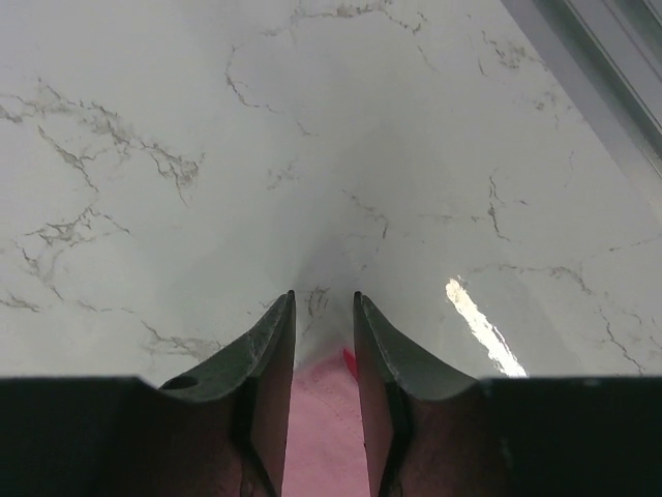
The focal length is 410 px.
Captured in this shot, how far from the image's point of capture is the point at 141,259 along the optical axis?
16.8cm

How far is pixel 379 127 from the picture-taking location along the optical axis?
14.7 centimetres

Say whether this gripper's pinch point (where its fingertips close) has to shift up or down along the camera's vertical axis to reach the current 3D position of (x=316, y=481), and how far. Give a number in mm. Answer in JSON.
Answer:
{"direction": "down", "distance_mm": 74}

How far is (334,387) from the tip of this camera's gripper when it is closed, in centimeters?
3.5

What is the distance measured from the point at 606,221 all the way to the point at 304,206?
0.11 m

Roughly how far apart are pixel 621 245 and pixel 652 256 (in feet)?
0.03

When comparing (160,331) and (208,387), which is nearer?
(208,387)

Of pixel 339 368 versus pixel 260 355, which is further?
pixel 339 368

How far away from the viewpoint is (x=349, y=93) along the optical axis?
14.8 centimetres

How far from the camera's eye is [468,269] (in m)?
0.15

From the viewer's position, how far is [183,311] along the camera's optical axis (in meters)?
0.17

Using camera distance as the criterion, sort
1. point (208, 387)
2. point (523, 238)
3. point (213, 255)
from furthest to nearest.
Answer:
1. point (213, 255)
2. point (523, 238)
3. point (208, 387)

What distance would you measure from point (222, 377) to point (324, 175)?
0.09m

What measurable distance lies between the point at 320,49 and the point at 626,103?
0.11 metres

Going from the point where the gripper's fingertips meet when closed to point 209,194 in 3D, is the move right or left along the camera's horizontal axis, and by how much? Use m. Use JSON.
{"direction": "left", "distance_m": 0.046}

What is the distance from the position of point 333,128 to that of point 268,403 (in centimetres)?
10.3

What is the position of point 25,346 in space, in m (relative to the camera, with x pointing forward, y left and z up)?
(0.182, 0.139, -0.044)

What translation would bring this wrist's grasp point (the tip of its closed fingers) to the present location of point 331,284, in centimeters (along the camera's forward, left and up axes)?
(0.7, -0.3, 0.7)

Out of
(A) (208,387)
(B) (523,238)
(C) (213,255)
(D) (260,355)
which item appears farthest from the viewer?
(C) (213,255)

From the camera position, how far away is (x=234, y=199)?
159 millimetres

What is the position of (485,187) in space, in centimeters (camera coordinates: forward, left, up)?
(14.3, -5.6, 2.2)

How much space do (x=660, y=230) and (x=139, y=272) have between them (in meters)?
0.20

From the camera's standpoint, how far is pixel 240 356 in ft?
0.29

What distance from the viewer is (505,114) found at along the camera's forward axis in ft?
0.46

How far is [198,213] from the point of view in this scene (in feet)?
0.53

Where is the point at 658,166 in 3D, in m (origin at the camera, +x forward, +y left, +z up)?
(0.135, -0.111, 0.028)

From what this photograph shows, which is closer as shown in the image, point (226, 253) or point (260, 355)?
point (260, 355)
